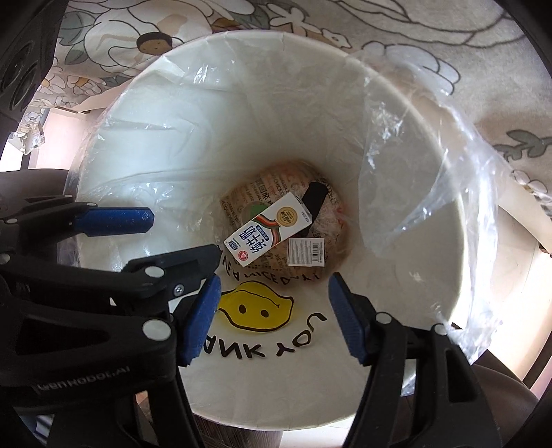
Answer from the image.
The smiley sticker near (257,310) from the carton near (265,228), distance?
I'd say 106 mm.

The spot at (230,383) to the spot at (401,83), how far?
It comes to 218 mm.

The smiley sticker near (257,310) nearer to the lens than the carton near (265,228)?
Yep.

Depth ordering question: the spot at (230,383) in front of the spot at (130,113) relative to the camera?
Nope.

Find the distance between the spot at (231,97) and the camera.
Maybe 139 mm.

